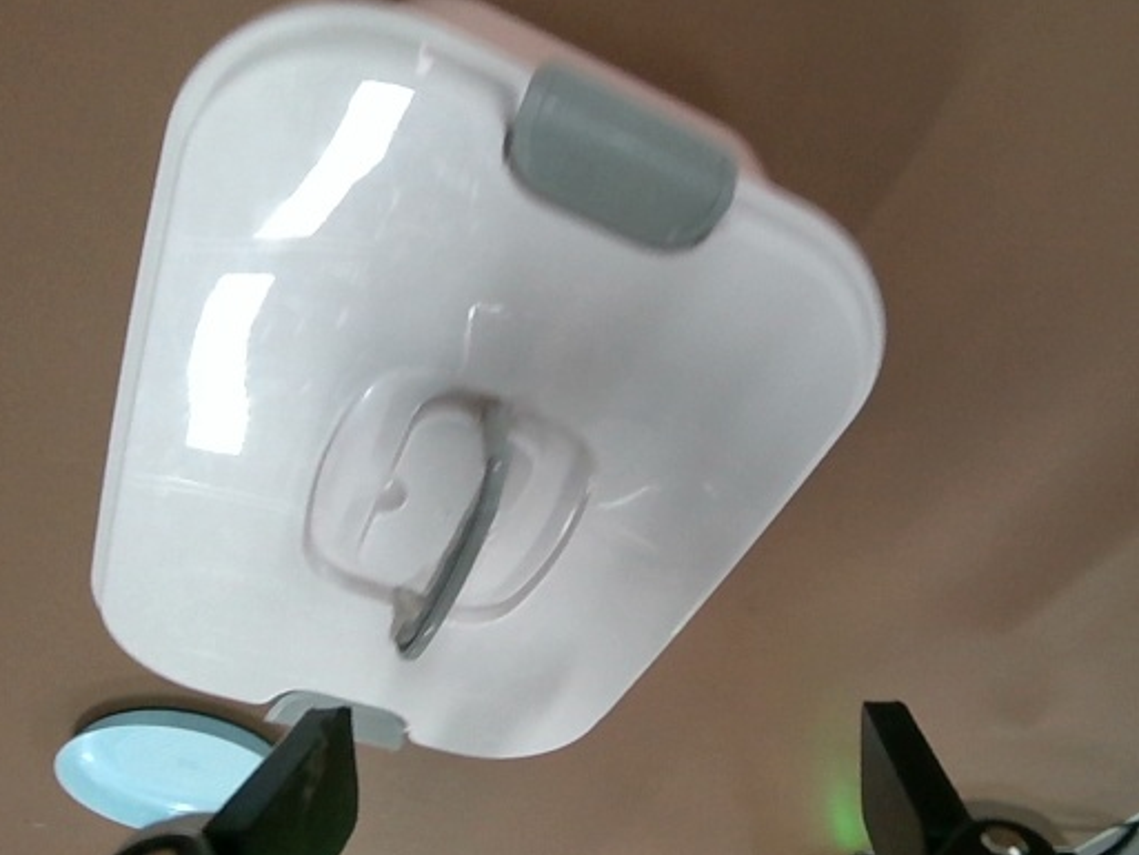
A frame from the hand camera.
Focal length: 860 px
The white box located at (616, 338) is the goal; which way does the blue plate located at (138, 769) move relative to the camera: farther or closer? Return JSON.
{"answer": "closer"}
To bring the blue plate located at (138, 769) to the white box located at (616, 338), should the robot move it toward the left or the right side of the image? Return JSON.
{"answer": "right"}
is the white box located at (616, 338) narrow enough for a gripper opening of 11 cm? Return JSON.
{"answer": false}
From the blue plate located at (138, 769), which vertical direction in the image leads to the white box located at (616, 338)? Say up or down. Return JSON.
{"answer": "up"}
